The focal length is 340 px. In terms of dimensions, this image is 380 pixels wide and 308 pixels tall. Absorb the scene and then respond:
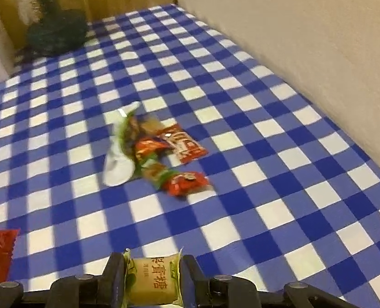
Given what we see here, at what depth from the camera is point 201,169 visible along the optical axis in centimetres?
35.7

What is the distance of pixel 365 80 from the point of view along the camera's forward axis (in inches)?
12.57

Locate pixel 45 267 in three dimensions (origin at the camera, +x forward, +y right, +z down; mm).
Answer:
(281, -131, 103)

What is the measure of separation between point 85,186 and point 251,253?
0.615 feet

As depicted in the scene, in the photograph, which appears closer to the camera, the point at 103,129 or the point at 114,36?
the point at 103,129

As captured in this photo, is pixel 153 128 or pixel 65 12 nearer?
pixel 153 128

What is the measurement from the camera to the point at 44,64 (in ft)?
1.97

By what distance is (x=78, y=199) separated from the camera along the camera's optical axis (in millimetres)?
341

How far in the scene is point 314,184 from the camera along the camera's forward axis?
0.33 metres

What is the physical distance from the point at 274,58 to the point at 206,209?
0.27 m

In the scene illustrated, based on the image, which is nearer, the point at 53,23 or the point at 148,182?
the point at 148,182

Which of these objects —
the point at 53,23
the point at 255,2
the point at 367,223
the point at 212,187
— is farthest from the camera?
the point at 53,23

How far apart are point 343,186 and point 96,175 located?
261 millimetres

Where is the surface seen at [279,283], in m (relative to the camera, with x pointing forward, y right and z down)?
(0.253, 0.073, 0.101)

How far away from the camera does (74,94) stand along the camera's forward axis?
499mm

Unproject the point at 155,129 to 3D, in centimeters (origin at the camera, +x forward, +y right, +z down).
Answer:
(39.8, -3.9, -2.9)

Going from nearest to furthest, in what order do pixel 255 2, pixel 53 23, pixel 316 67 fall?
pixel 316 67 → pixel 255 2 → pixel 53 23

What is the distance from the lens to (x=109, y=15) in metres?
0.72

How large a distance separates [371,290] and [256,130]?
0.22 m

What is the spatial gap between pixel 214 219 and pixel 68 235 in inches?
5.48

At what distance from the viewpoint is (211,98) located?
0.45m

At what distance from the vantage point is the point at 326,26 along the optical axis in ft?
1.14

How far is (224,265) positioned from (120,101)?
0.935 ft
